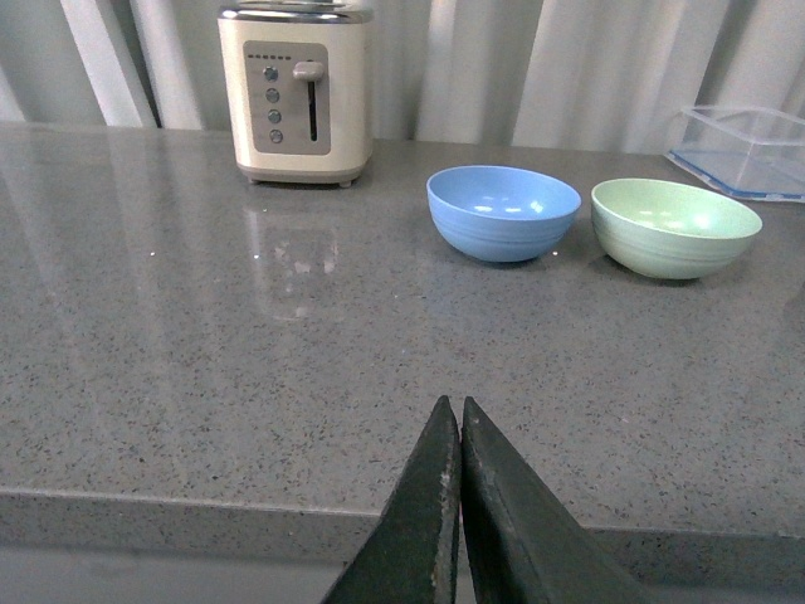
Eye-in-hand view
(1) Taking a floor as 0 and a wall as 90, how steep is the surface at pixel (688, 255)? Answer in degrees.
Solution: 73
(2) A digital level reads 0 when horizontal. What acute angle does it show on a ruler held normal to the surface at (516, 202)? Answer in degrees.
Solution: 34
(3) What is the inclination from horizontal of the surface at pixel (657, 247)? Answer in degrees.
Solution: 72
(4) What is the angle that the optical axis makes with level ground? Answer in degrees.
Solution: 31
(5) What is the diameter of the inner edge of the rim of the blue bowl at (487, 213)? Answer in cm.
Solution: 12.7
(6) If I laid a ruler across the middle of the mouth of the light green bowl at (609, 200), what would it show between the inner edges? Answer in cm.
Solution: 12.5
